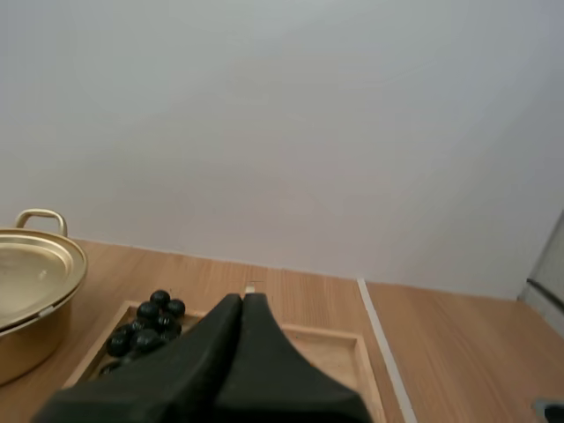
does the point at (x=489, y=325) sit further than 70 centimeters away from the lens no
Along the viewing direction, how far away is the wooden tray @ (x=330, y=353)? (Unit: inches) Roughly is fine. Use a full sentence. The camera is separated from the wooden tray @ (x=330, y=353) by 14 inches.
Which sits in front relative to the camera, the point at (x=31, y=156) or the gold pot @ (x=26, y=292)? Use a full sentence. Between the point at (x=31, y=156) and the gold pot @ (x=26, y=292), the lens is nearest to the gold pot @ (x=26, y=292).
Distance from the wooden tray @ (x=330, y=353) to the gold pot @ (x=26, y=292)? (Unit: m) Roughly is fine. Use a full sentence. The direct distance between the gold pot @ (x=26, y=292) and the wooden tray @ (x=330, y=353) works out to 0.29 meters.
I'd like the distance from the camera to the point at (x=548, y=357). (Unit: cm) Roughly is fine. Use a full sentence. The distance between the lens and the point at (x=548, y=357) is 42 centimeters.
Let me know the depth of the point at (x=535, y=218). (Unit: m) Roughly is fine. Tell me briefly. The point at (x=535, y=218) sits 0.48 meters from the camera.
